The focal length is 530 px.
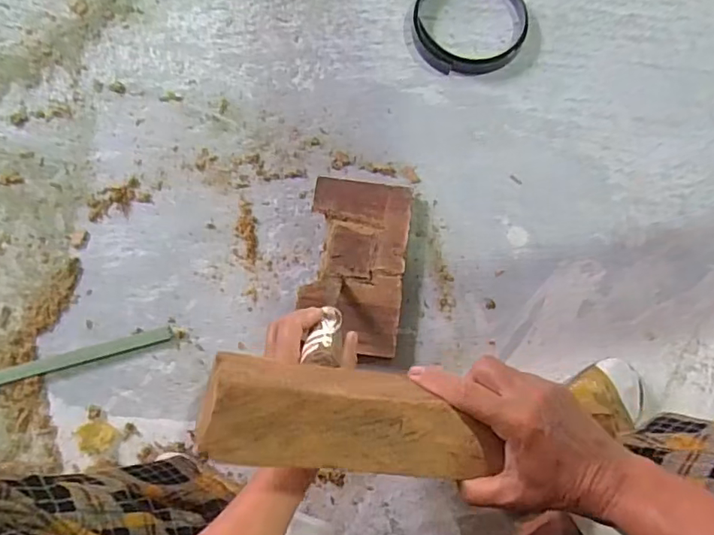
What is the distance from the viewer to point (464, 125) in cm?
69.7

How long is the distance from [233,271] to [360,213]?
17.4 cm

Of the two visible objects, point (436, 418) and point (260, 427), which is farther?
point (436, 418)

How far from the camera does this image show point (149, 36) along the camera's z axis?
71.5cm

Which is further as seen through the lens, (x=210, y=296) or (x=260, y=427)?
(x=210, y=296)

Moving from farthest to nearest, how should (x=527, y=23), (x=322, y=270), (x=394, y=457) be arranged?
(x=527, y=23)
(x=322, y=270)
(x=394, y=457)

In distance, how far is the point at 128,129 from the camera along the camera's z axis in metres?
0.691

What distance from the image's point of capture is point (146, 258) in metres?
0.652

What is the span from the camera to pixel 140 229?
661mm

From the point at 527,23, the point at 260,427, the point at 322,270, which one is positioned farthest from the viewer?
the point at 527,23

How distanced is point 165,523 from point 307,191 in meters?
0.411

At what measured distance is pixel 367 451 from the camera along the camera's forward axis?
13.47 inches

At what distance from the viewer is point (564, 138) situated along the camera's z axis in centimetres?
69.3

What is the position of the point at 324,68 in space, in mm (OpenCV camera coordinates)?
(-44, -269, 713)

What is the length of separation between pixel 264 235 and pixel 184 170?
13.6 centimetres

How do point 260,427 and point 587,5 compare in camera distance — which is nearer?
point 260,427

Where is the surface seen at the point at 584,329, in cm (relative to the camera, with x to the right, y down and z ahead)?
(27.9, 7.6, 64.6)

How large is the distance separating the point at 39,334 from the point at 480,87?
0.640 metres

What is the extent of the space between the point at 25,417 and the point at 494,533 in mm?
549

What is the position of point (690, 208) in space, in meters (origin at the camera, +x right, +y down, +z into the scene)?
(0.427, -0.076, 0.674)

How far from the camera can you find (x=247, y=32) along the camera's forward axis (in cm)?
72.3

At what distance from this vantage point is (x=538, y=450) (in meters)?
0.346

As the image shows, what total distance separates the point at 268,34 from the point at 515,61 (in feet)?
1.122
